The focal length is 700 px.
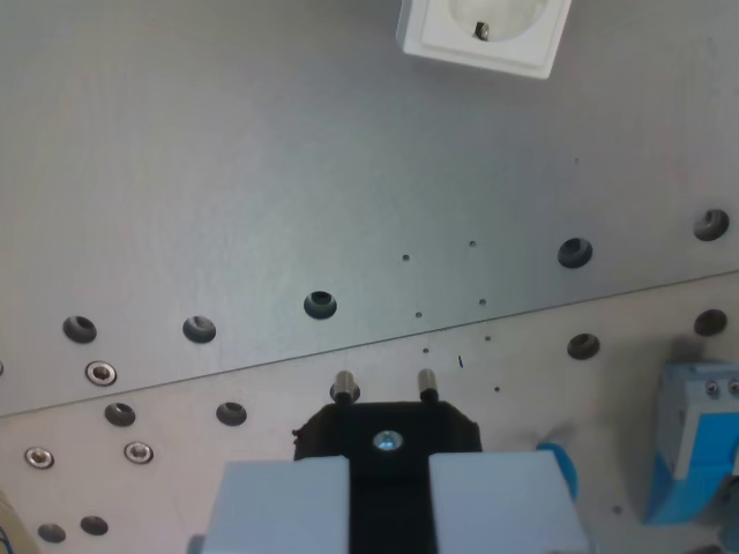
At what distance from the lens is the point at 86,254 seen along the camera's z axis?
1.228 feet

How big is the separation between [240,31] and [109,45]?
6.1cm

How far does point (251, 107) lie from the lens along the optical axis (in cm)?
33.8

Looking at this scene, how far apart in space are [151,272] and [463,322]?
17.3 centimetres

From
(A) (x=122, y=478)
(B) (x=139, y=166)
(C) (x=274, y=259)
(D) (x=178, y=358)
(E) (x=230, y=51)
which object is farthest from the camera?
(A) (x=122, y=478)

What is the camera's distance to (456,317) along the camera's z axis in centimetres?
39.2

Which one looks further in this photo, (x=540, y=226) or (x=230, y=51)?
(x=540, y=226)

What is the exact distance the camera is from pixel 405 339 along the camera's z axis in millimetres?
399

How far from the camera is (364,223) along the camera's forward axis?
0.366 meters

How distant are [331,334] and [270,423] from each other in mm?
74

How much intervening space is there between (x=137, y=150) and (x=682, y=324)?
0.306 metres

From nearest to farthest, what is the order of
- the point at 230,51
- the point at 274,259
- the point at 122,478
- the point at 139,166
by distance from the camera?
1. the point at 230,51
2. the point at 139,166
3. the point at 274,259
4. the point at 122,478

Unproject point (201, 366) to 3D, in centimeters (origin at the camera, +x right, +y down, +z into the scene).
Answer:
(-9.9, 4.3, 40.8)

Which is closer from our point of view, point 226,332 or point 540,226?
point 540,226

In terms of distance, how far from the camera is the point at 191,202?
1.182ft

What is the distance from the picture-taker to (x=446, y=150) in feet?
1.142

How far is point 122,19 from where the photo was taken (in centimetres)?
32.0

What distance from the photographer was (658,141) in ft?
1.137

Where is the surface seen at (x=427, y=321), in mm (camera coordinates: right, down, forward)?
(32, 17, 393)

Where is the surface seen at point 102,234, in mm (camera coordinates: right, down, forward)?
(-141, -30, 369)

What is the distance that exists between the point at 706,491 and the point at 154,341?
0.330 m

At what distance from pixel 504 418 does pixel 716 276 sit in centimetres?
14.3
